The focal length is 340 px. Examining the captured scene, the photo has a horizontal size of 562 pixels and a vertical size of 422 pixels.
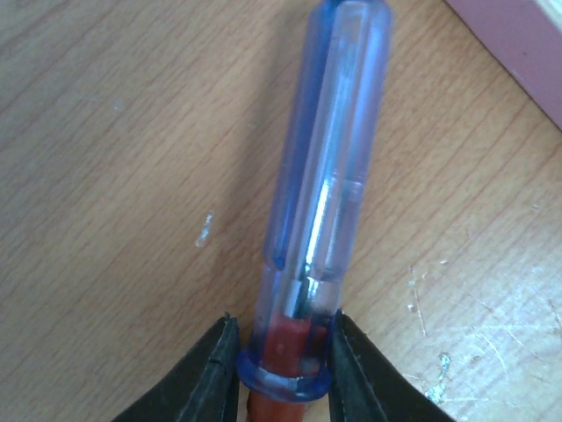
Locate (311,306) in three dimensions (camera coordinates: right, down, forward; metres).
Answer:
(0.007, 0.021, 0.076)

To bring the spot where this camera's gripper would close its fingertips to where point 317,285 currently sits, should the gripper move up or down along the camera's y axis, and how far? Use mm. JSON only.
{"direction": "up", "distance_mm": 19}

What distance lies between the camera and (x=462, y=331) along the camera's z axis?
95mm

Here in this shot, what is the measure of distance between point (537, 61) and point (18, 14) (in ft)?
0.47

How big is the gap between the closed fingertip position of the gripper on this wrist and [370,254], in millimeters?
34

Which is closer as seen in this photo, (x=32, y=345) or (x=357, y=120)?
(x=357, y=120)

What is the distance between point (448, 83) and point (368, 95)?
33 mm

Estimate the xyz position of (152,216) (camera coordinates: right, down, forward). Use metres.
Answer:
(-0.036, 0.001, 0.099)

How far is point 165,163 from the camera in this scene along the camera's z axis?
3.88 inches

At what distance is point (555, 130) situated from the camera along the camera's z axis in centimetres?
9.4

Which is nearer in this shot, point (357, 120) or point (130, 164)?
point (357, 120)

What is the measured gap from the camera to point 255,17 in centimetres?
9.7

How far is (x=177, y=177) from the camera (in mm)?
98

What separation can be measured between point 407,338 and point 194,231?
6.7 cm

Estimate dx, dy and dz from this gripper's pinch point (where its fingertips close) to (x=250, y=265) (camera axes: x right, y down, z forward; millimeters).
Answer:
(-9, -20, 3)

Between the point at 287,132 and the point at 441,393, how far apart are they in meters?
0.08

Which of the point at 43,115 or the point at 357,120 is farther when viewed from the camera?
the point at 43,115

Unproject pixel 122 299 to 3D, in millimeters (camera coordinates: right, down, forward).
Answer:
(-45, 25, 99)

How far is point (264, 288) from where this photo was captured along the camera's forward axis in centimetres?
8.0

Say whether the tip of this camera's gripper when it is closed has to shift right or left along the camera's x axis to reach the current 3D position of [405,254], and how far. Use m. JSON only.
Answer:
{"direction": "right", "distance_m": 0.034}

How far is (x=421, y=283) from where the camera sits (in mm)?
96

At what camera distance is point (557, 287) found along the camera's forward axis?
0.309ft

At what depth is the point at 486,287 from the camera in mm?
95

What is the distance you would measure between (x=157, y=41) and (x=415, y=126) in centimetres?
7.8
